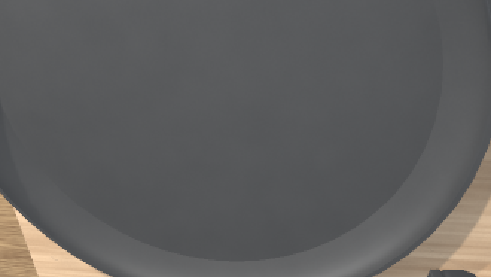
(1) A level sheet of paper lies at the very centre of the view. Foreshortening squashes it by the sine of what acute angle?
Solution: 58°
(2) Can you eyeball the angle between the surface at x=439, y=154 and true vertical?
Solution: 62°
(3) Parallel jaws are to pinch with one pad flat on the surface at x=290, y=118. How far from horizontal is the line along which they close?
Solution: 90°
